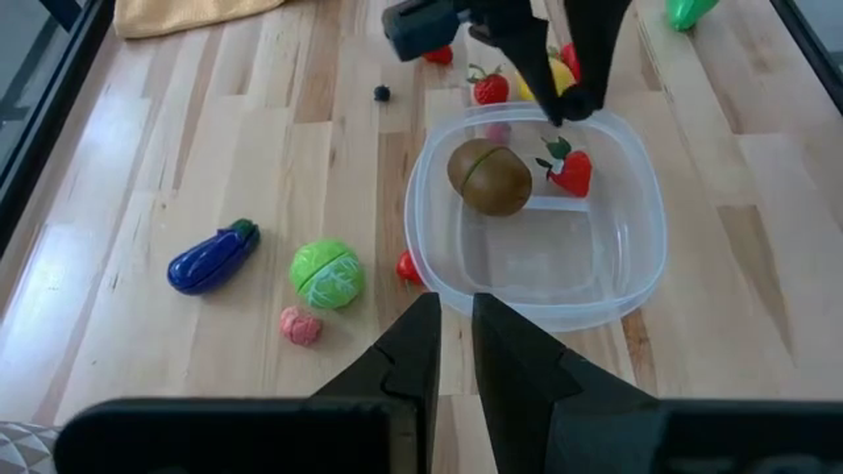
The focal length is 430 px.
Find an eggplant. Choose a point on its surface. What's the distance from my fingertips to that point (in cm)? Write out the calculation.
Where the fingertips would meet: pixel (464, 314), depth ≈ 11.0 cm
Eggplant: pixel (211, 254), depth ≈ 31.4 cm
Ahead = object depth − fingertip depth = 31.4 − 11.0 = 20.4 cm
Right of the fingertips ≈ -16.8 cm
Down from the fingertips ≈ -0.8 cm
Total distance = √(ahead² + right² + down²) = √(20.4² + (-16.8)² + (-0.8)²) = 26.4 cm
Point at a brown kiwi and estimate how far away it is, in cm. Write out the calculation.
Position in the image: (490, 178)
Edges: (458, 146), (520, 208)
Span in the image = √((520 − 458)² + (208 − 146)²) = 88 px
Physical span ≈ 6.7 cm
Depth = focal length × physical span ÷ span in the image = 430 × 6.7 ÷ 88 = 32.7 cm
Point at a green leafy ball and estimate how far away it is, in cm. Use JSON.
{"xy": [324, 274], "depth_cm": 29.1}
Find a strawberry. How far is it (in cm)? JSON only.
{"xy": [567, 166], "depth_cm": 33.3}
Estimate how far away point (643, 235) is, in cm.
32.3
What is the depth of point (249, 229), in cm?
33.2
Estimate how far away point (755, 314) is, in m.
0.292
